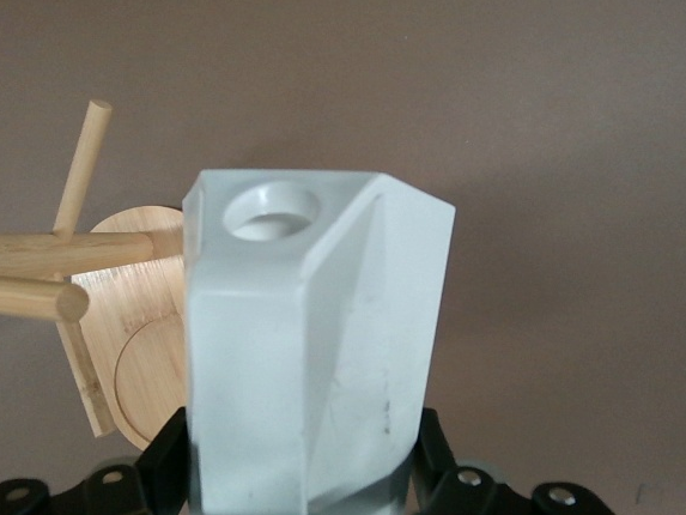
straight-line distance the spot at [358, 262] to the spot at [260, 377] (centimeters) ... 4.4
nearest pick (the spot at [358, 262], the spot at [14, 430]) ... spot at [358, 262]
the spot at [514, 272] observed depth (centimeters) ... 40.7
measured depth of the spot at [659, 96] (centimeters) ... 40.7
farther one between the spot at [260, 377] and the spot at [411, 226] ... spot at [411, 226]
the spot at [609, 277] distance to camera (centimeters) ... 41.3
